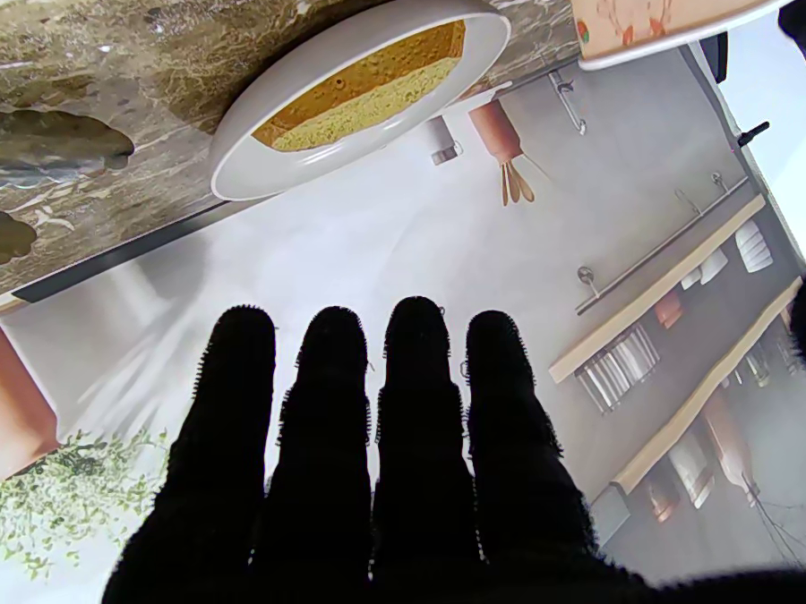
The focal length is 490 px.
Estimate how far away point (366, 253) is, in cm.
71.2
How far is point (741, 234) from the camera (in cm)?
108.2
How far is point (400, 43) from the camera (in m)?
0.325
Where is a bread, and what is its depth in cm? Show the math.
Position in the image: (384, 81)
Opposite edges: (265, 143), (462, 44)
Apparent span = √((462 − 265)² + (143 − 44)²) = 220 px
Actual span ≈ 16.0 cm
Distance from the camera = focal length × actual span ÷ apparent span = 490 × 16.0 ÷ 220 = 35.6 cm
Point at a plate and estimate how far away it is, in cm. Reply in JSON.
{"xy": [360, 38], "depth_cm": 26.5}
